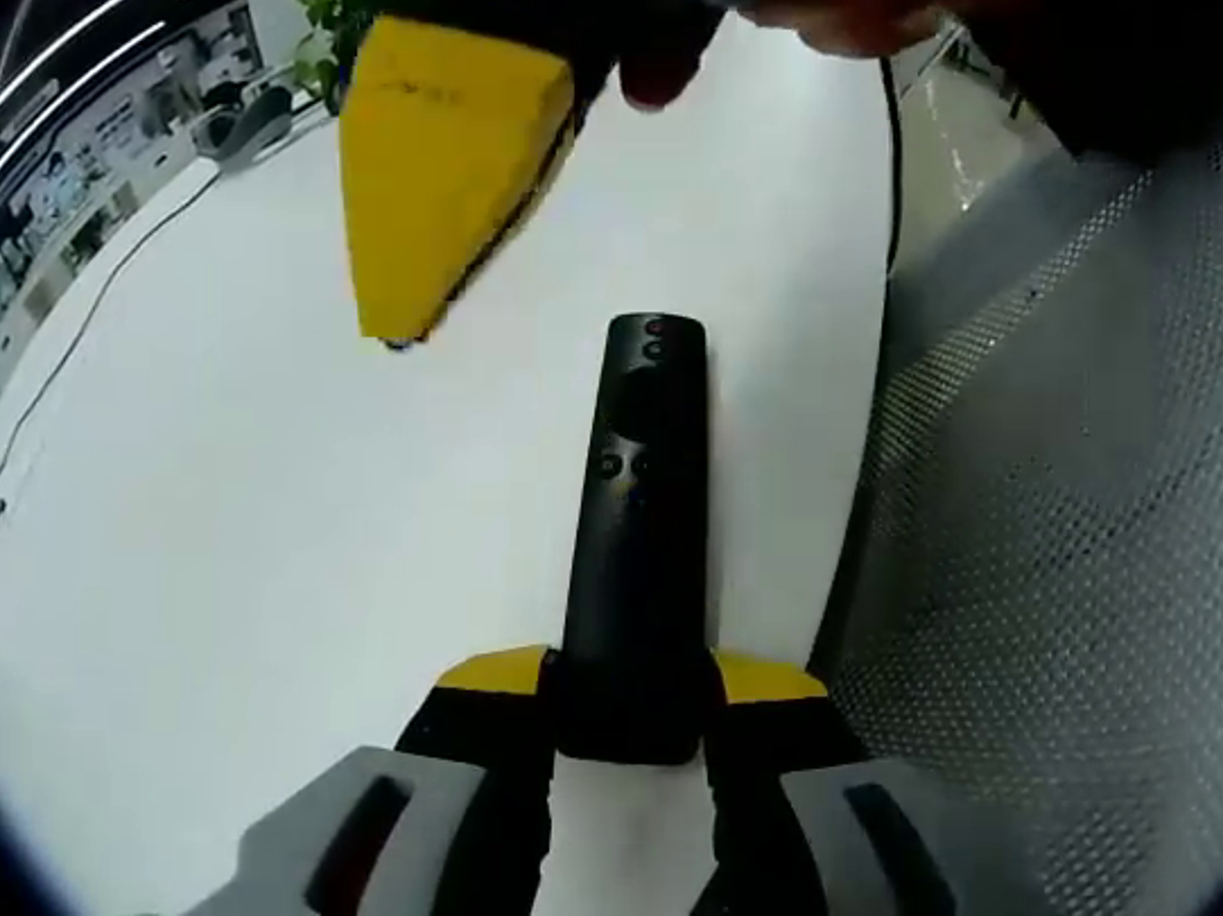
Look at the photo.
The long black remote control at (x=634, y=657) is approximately 0.035 m in width.
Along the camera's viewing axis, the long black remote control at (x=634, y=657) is 0.104 m out.
